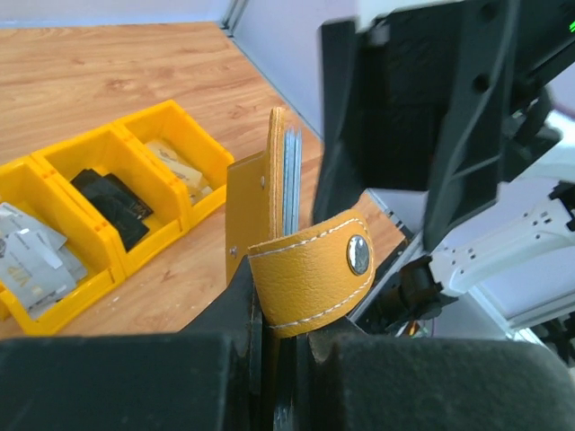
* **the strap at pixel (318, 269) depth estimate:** 8 cm.
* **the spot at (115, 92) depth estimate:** 68 cm.
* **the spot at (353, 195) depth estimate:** 22 cm.
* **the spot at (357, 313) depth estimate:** 67 cm.
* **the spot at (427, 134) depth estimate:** 21 cm.
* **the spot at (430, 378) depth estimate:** 3 cm.
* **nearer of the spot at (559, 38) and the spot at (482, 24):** The spot at (482, 24).
